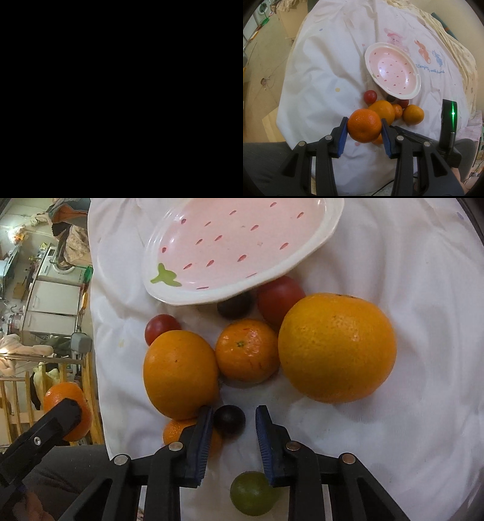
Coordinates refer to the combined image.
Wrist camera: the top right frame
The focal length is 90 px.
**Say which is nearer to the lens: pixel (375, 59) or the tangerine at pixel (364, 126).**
The tangerine at pixel (364, 126) sits closer.

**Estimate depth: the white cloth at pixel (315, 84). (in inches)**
Close to 6.7 in.

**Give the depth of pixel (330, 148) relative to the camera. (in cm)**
6.7 cm.

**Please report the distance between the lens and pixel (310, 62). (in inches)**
Somewhere near 6.9 in.

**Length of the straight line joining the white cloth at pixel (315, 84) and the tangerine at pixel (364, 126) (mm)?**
The distance is about 136 mm.

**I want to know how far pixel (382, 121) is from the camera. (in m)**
Somewhere near 0.109 m.

